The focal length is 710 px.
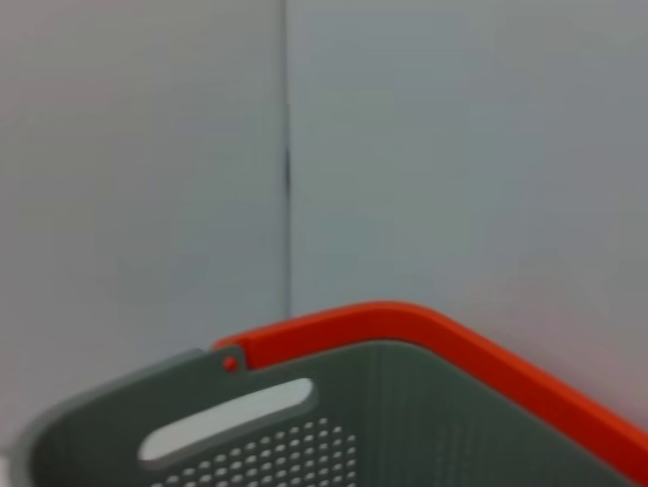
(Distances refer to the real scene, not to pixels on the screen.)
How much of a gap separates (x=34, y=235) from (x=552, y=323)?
39.3cm

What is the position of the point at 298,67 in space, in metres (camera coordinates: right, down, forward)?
(-0.021, -0.146, 0.586)

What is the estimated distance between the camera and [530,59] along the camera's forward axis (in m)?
0.395

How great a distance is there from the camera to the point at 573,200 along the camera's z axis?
39.2 cm

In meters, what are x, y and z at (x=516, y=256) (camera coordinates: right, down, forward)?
(0.118, 0.008, 0.436)

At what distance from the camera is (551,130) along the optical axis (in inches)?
15.51

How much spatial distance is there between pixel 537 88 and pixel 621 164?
0.065m

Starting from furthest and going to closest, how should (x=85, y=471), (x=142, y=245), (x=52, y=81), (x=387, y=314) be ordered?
(x=142, y=245) > (x=52, y=81) > (x=387, y=314) > (x=85, y=471)

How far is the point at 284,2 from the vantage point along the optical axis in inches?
22.82

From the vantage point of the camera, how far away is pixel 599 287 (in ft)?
1.280

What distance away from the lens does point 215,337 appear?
683mm

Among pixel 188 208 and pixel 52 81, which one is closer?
pixel 52 81

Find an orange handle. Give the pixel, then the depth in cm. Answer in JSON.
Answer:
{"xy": [413, 323], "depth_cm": 44.9}

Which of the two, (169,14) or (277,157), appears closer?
(169,14)

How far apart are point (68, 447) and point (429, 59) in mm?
313

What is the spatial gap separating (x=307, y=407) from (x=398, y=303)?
9.0 cm

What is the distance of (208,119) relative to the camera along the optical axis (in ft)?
1.941

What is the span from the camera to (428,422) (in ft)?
1.507
